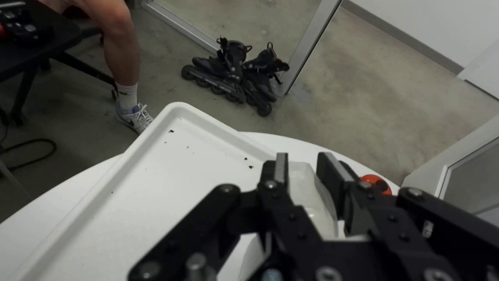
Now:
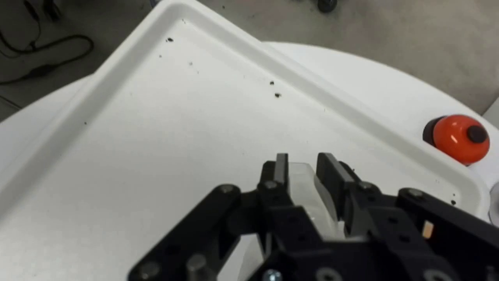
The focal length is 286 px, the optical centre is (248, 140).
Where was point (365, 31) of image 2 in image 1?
[297, 130]
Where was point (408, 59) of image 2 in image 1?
[333, 150]
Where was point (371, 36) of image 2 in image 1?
[302, 133]
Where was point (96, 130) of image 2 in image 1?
[121, 196]
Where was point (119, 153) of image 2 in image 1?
[139, 212]
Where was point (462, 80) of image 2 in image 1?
[376, 164]
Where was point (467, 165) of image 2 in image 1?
hidden
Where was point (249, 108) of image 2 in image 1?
[232, 176]
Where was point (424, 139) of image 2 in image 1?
hidden
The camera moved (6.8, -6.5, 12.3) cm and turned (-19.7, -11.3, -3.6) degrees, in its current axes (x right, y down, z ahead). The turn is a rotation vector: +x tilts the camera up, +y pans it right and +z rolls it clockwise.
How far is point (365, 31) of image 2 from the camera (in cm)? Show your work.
Match in image 1: (297, 130)
Lens distortion: small
Without the rotation = (297, 130) rotated by (19.7, 11.3, 3.6) degrees = (369, 28)
Parallax in x = 369 - 365 = 4 px, too small to triangulate
Estimated depth ≈ 132.5 cm
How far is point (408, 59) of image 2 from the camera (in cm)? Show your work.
Match in image 1: (333, 150)
Lens distortion: small
Without the rotation = (333, 150) rotated by (19.7, 11.3, 3.6) degrees = (408, 53)
Parallax in y = 53 - 59 = -6 px, too small to triangulate
Estimated depth ≈ 132.7 cm
